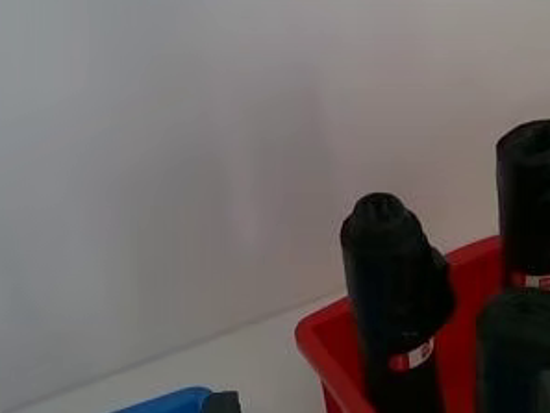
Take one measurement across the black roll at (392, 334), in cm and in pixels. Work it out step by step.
True span ≈ 3.7 cm
Endpoints: (361, 340), (441, 325)
Apparent span = √((441 - 361)² + (340 - 325)²) = 81 px
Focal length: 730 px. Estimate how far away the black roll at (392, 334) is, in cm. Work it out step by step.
Distance = focal length · true span / apparent span = 730 · 3.7 / 81 = 33.3 cm
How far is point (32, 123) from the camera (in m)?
0.392
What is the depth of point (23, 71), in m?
0.381
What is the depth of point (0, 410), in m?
0.446
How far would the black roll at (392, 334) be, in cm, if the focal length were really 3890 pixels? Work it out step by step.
Distance = focal length · true span / apparent span = 3890 · 3.7 / 81 = 177.7 cm
